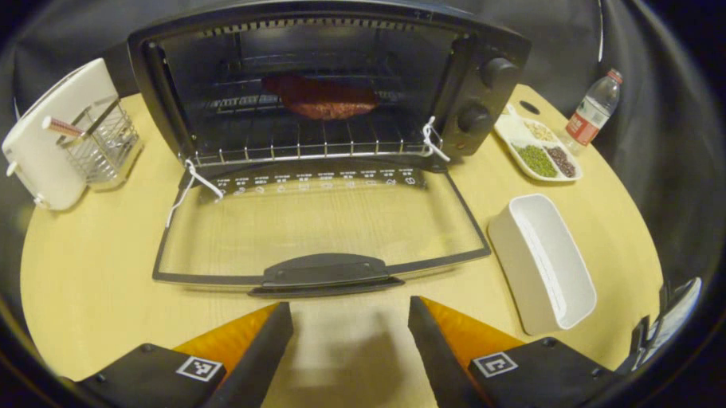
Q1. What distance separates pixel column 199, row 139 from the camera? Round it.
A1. around 0.22 m

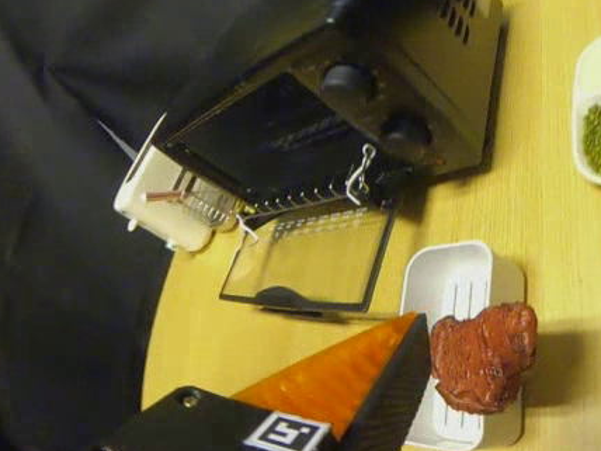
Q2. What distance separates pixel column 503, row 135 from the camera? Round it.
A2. around 0.34 m

